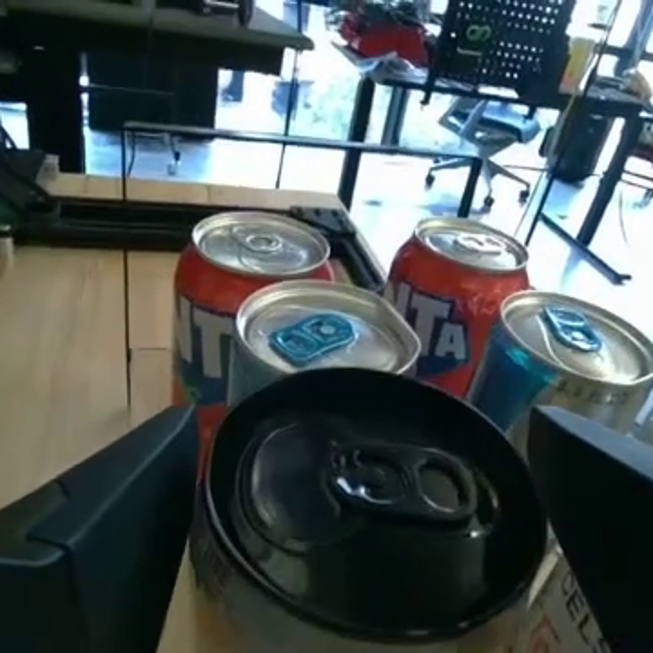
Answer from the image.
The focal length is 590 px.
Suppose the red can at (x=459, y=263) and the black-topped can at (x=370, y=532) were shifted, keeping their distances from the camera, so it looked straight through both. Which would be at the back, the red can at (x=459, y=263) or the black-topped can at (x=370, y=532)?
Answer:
the red can
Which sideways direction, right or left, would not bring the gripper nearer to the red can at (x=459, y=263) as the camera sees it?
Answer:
left
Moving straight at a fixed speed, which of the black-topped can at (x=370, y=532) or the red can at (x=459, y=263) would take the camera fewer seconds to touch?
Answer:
the black-topped can
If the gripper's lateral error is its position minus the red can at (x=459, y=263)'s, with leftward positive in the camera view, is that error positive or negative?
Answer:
positive
